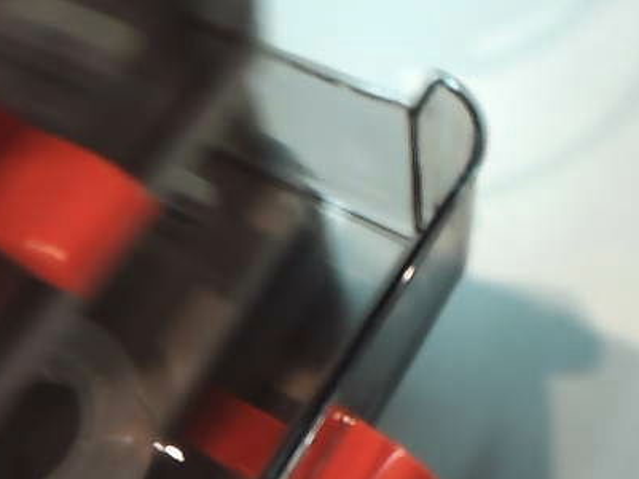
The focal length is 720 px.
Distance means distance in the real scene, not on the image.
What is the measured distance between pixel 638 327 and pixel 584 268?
24mm

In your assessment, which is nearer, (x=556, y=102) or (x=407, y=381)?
(x=407, y=381)

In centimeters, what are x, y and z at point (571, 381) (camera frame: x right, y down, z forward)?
(7.1, 4.0, 20.0)

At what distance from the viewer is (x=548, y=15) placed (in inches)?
10.86

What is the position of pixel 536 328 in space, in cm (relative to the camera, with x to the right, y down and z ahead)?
(6.4, 2.6, 20.9)

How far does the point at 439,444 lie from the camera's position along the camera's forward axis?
0.195 m

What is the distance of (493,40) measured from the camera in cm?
27.3

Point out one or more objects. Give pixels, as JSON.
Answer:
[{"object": "transparent tape", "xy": [69, 433]}]

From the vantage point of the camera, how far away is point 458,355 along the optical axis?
208mm

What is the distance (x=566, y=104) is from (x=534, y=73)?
0.018 m

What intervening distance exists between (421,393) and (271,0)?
179 millimetres

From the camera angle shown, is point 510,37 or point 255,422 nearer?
point 255,422

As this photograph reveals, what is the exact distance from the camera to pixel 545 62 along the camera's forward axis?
0.864ft

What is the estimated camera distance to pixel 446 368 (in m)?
0.207

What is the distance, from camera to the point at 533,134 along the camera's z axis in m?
0.247

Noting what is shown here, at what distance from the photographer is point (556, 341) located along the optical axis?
20.6 cm

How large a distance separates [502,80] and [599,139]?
42mm

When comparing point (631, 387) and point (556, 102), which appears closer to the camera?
point (631, 387)
